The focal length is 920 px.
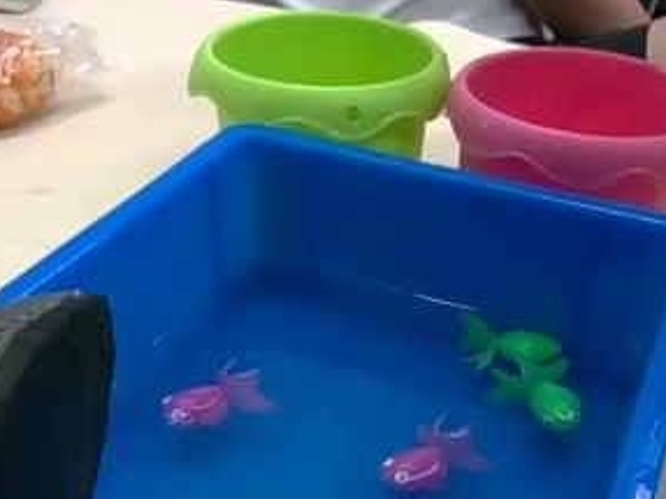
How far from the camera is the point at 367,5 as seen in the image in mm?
955

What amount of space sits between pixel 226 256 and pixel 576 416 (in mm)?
153

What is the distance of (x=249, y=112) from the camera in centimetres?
39.4

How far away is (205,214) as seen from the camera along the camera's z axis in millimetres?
354

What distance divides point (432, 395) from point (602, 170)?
109mm

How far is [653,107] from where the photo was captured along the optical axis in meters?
0.43

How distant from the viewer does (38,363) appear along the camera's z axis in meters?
0.07

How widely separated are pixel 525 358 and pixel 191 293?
130 mm

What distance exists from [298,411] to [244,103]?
13.8cm

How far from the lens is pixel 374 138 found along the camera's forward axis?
38.9 cm

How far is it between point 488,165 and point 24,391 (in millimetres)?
318

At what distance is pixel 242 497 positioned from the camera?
0.940 feet

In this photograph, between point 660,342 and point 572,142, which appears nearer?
point 660,342

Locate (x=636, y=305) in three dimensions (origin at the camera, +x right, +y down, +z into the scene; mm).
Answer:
(109, 20, 325)

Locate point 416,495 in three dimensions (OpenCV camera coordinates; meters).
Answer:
(0.027, 0.080, 0.289)

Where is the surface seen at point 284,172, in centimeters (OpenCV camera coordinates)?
(-2.0, -2.9, 37.0)

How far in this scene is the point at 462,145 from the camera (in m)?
0.39

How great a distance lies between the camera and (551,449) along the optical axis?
1.010 ft

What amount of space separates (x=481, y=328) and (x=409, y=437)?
0.06 metres
